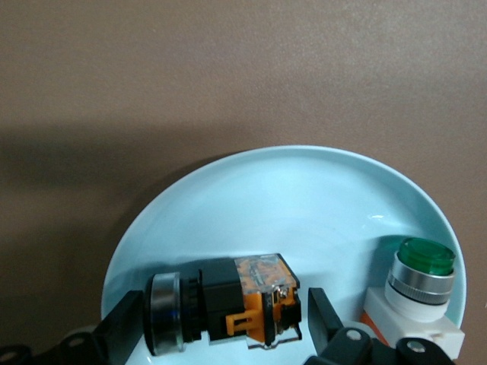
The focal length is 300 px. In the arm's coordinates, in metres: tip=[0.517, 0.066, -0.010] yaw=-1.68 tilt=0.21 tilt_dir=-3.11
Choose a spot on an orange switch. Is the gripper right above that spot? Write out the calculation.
Orange switch: at (235, 305)
Going straight down, the gripper lands at: (227, 297)
Gap right in the picture ≈ 0.006 m
Gap up in the picture ≈ 0.022 m, after correcting for the viewing angle (in raw pixels, the point is below the landing spot)
Picture right, in the arm's axes = (cos(yaw), sin(yaw)) = (cos(-1.68), sin(-1.68)) = (-0.109, -0.994)
Picture up, in the arm's axes = (-sin(yaw), cos(yaw)) = (0.994, -0.109)
Move = gap right · picture right + gap up · picture up = 0.006 · (-0.109, -0.994) + 0.022 · (0.994, -0.109) = (0.021, -0.008) m
New position = tip + move = (0.517, 0.066) + (0.021, -0.008) = (0.538, 0.058) m
Distance to move = √(0.021² + (-0.008)²) = 0.022 m
Lined up (within 0.02 m)? 0.022 ≥ 0.02, so no
